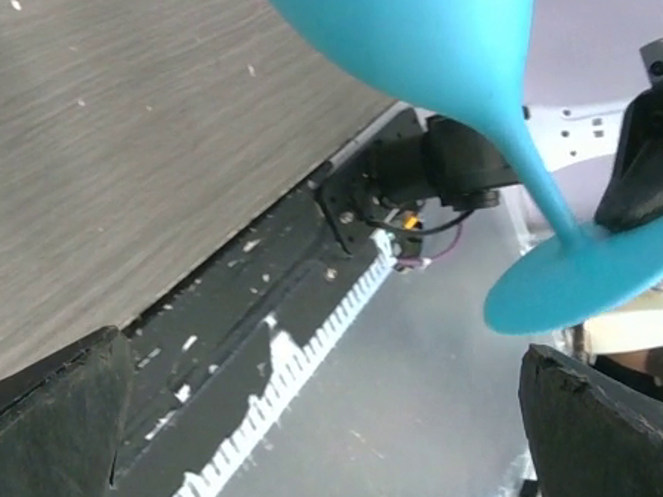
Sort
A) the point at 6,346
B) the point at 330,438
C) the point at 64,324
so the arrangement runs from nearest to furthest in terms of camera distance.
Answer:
the point at 6,346 < the point at 64,324 < the point at 330,438

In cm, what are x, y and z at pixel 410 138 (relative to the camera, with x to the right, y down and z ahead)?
(7.4, -10.2, 59.5)

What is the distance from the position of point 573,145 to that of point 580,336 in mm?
560

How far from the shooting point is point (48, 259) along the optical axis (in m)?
0.367

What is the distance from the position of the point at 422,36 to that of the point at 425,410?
54.2 centimetres

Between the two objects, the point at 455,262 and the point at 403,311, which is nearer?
the point at 403,311

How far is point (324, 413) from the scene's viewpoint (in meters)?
0.534

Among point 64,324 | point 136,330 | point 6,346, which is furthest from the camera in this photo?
point 136,330

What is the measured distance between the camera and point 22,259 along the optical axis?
1.167 feet

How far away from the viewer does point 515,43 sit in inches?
6.92

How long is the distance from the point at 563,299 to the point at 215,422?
31.9 cm

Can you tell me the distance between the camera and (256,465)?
46.8 cm

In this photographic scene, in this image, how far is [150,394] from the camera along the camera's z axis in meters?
0.406

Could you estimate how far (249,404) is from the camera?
468mm

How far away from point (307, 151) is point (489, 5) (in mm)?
400

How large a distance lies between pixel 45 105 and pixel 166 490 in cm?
24.7

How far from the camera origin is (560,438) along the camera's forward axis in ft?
0.383

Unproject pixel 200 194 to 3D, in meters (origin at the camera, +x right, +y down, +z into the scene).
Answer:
(-0.093, -0.038, 0.460)

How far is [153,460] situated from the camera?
401 millimetres

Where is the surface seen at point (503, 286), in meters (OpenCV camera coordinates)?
(0.055, 0.012, 0.203)

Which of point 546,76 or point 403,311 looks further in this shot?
point 546,76

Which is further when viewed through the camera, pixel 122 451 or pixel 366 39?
pixel 122 451

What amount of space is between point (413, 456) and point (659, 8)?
556mm
